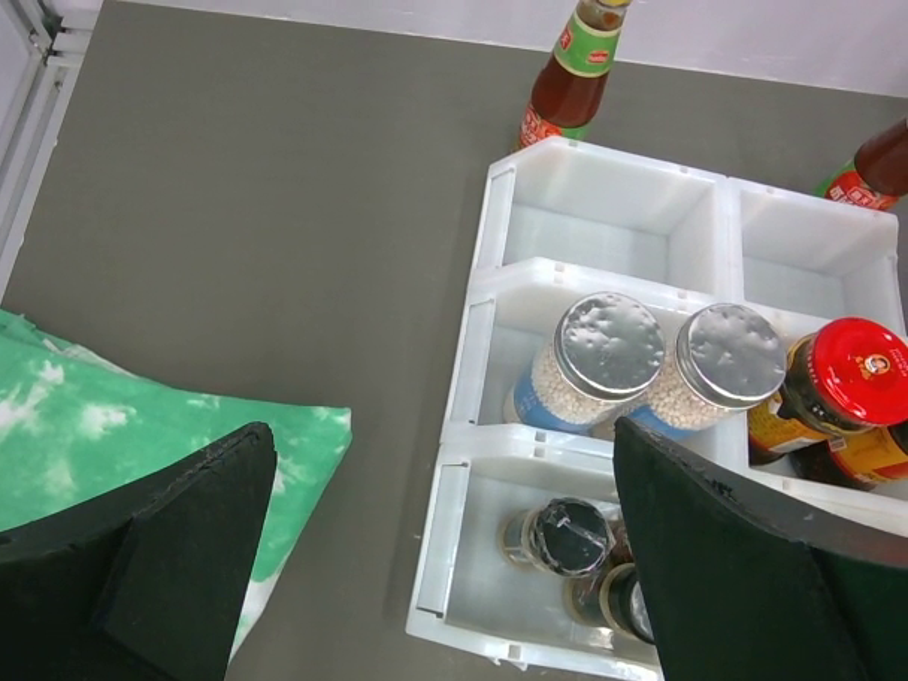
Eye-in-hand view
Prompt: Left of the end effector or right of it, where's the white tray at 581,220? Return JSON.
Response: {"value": "right"}

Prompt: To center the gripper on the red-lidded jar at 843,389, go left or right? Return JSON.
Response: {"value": "right"}

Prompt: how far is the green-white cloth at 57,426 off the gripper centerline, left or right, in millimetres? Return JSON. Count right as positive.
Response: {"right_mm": -242}

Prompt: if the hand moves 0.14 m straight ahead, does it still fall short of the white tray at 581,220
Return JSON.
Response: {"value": true}

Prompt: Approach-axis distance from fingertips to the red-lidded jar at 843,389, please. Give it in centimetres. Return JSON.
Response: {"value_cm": 11.7}

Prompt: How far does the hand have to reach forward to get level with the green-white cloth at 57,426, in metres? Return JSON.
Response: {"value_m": 0.119}

